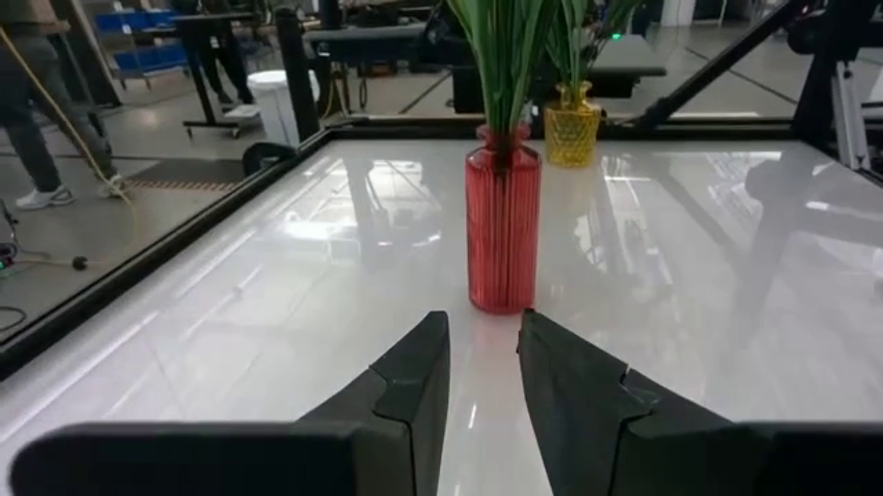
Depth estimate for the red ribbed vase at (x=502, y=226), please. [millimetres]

290 millimetres

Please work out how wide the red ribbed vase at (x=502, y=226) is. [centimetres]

4.8 centimetres

